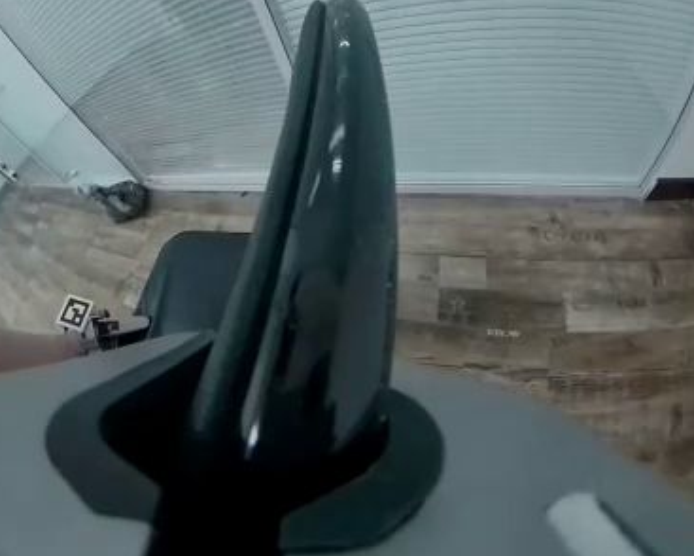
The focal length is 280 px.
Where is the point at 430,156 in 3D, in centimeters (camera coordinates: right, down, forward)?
(27.0, -35.5, 84.1)

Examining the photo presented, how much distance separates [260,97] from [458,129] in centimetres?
57.7

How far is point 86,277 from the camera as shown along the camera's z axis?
1038 millimetres

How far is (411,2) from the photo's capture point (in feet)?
1.403

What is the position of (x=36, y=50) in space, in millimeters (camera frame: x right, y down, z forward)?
(-1122, -799, 411)

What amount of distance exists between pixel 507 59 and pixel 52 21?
1363 mm

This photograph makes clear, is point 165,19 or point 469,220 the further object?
point 469,220

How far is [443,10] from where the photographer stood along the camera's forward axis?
1.432ft

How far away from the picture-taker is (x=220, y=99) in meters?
0.696

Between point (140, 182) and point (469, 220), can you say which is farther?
point (140, 182)

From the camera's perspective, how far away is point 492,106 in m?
0.647

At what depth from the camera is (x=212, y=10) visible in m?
0.428

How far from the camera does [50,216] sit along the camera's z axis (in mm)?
1285

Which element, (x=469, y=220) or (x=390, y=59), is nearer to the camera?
(x=390, y=59)

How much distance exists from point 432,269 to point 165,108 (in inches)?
40.73

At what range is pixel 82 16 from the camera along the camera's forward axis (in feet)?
1.167

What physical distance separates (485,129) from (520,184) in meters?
0.256
